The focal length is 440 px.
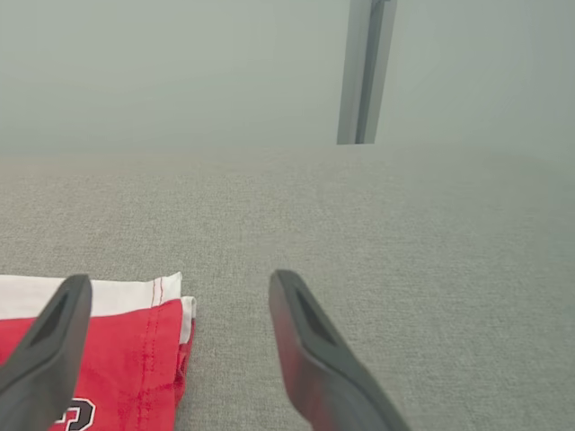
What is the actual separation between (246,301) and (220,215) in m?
0.10

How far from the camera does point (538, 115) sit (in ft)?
2.82

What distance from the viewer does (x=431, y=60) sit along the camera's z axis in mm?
794

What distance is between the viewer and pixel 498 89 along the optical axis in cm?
82.9

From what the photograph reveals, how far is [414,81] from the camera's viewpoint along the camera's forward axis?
0.81m

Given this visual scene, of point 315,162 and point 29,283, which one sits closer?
point 29,283

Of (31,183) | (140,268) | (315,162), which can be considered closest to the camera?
(140,268)

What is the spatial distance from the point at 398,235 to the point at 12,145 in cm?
75.8

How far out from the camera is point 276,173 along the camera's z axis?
0.43 m

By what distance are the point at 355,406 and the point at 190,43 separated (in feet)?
2.46

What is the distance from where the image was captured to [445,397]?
23.1cm

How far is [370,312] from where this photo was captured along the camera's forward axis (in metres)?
0.27

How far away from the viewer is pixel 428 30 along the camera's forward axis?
2.527 feet

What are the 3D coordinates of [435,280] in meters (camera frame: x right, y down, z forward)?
(0.089, 0.042, 0.305)

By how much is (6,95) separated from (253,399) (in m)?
0.79

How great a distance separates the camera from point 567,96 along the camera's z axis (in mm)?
848

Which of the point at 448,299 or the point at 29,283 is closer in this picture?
the point at 29,283

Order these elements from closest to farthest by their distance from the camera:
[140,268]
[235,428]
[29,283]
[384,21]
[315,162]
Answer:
1. [235,428]
2. [29,283]
3. [140,268]
4. [315,162]
5. [384,21]

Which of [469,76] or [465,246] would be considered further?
[469,76]

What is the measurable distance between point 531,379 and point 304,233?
15.6cm

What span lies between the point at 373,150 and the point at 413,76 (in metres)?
0.36

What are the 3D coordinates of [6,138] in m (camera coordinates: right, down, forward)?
(-0.540, -0.156, 0.771)

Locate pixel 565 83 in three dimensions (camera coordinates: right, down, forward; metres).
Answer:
(0.431, -0.207, 0.837)
